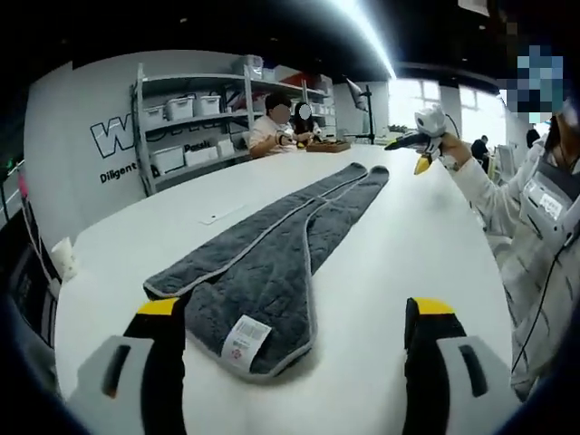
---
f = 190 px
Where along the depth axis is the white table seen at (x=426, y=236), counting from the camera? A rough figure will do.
~29 centimetres.
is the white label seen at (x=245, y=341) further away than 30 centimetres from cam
No.
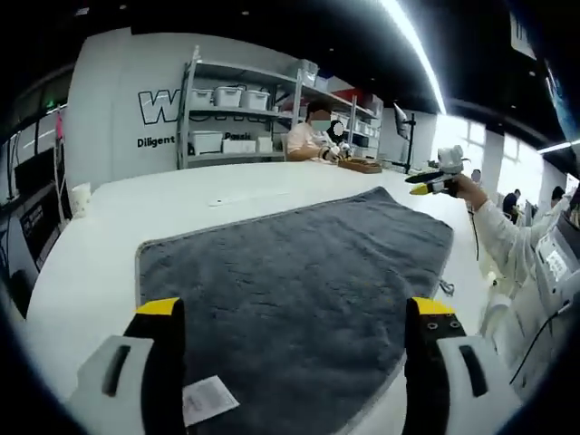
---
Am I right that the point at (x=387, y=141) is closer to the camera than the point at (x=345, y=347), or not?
No.
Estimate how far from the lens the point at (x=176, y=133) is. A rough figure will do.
~202 centimetres.
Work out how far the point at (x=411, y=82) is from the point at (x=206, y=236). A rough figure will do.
~504 centimetres.
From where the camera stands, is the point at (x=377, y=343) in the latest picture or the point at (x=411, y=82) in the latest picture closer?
The point at (x=377, y=343) in the latest picture.
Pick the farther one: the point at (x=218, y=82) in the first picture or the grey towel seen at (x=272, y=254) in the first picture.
The point at (x=218, y=82) in the first picture.
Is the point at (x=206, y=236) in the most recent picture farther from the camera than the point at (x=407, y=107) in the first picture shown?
No.
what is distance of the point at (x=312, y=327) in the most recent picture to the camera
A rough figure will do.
~17 centimetres.
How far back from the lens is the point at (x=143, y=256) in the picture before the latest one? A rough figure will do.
~30 centimetres.
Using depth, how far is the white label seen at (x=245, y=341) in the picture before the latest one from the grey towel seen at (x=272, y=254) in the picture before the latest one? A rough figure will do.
~15 centimetres.
